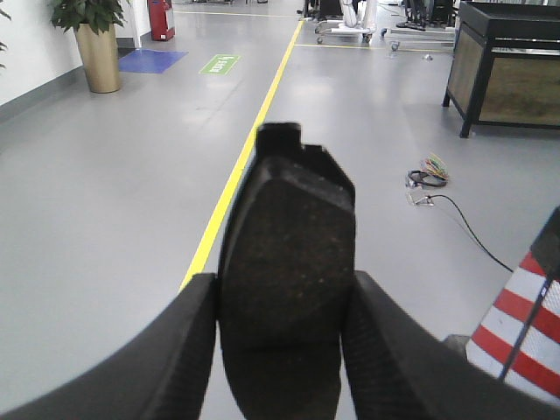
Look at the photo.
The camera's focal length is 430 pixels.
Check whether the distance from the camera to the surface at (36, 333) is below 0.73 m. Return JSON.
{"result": false}
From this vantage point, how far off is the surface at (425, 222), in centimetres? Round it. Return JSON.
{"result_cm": 198}
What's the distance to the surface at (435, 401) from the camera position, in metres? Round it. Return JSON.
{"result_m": 0.06}
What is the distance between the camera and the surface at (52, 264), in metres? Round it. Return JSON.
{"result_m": 1.68}
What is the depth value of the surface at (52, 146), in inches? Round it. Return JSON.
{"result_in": 101}
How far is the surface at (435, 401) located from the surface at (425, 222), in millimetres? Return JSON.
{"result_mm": 2021}
